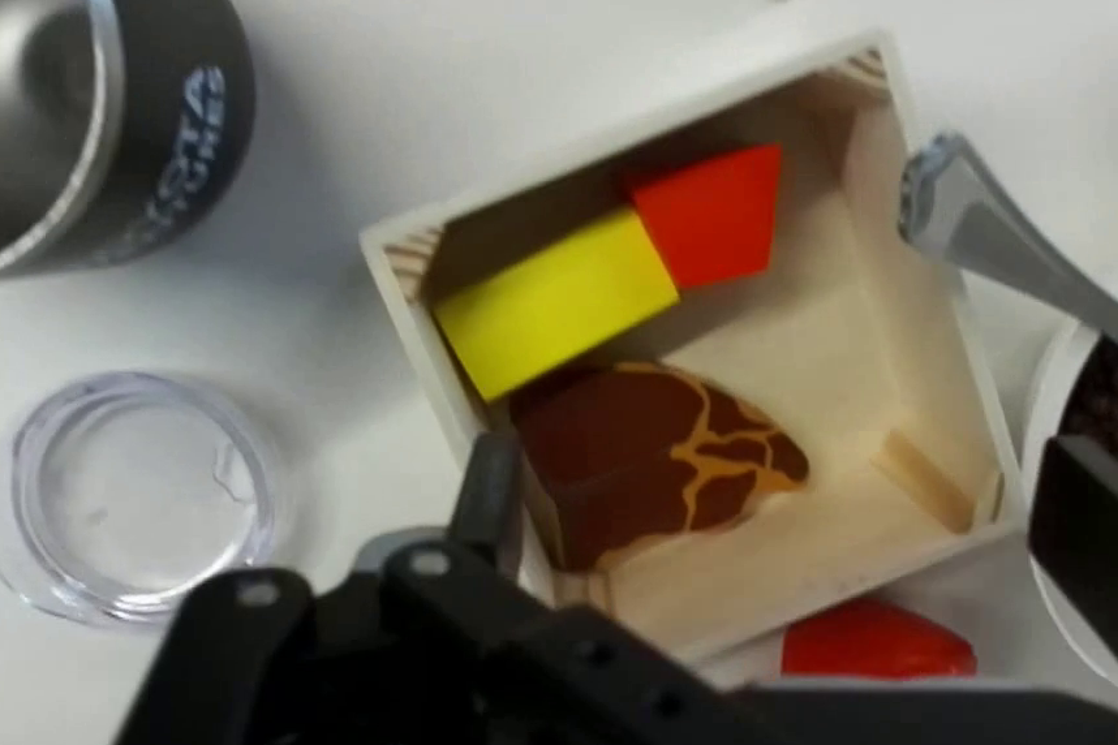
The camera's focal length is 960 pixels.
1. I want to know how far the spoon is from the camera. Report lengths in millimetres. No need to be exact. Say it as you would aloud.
two hundred twenty-three millimetres
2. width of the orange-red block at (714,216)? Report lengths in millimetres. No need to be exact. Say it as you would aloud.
thirty-three millimetres
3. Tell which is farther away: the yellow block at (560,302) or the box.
the box
